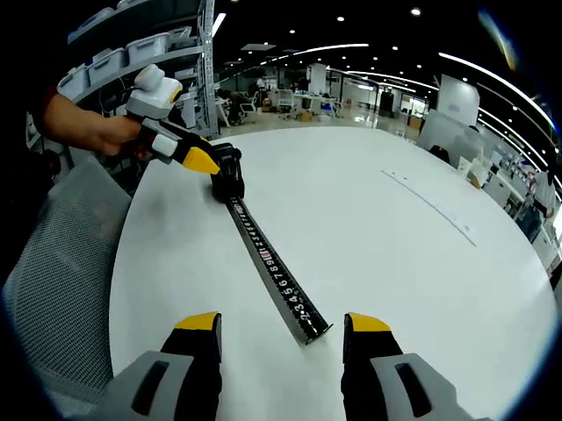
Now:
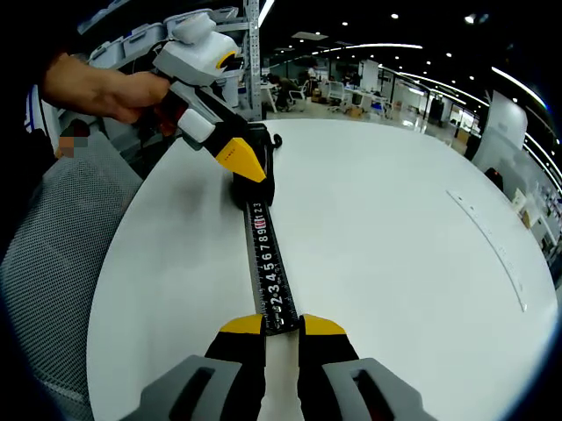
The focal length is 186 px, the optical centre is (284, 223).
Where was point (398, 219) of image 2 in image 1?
[336, 194]
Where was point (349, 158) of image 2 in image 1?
[297, 158]
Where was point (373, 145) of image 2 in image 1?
[317, 145]
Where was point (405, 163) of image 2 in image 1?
[344, 155]
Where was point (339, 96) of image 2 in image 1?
[289, 102]
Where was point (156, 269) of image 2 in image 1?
[168, 252]
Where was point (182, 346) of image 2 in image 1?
[199, 294]
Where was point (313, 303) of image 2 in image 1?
[283, 248]
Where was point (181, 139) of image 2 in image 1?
[157, 159]
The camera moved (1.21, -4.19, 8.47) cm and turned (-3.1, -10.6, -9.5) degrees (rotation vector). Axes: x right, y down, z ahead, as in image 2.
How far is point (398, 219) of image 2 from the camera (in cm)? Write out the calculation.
In image 1: (336, 194)
Lens distortion: too large to triangulate
Estimated depth ≈ 20.4 cm
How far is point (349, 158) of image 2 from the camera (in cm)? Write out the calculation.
In image 1: (297, 158)
Lens distortion: too large to triangulate
Estimated depth ≈ 31.9 cm
